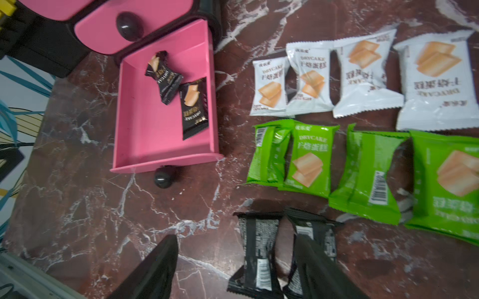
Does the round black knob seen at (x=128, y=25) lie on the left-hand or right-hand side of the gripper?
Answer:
left
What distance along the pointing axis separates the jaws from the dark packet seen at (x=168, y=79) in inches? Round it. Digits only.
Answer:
8
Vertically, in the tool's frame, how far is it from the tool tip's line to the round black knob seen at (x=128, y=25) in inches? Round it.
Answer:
up: 5
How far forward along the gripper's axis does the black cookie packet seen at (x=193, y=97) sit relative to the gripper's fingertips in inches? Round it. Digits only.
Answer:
7
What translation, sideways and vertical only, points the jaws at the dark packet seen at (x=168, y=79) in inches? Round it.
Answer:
left: 4, up: 2
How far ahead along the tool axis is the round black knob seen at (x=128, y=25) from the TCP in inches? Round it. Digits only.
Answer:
7
